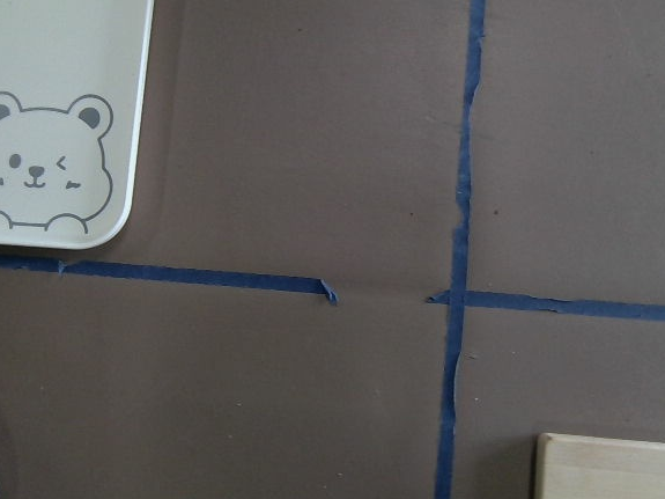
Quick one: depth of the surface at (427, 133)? 0.363 m
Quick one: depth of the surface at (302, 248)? 0.360 m
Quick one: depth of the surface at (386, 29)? 0.372 m
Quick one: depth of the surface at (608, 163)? 0.354 m
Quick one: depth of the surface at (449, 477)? 0.340 m
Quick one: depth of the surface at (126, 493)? 0.350 m
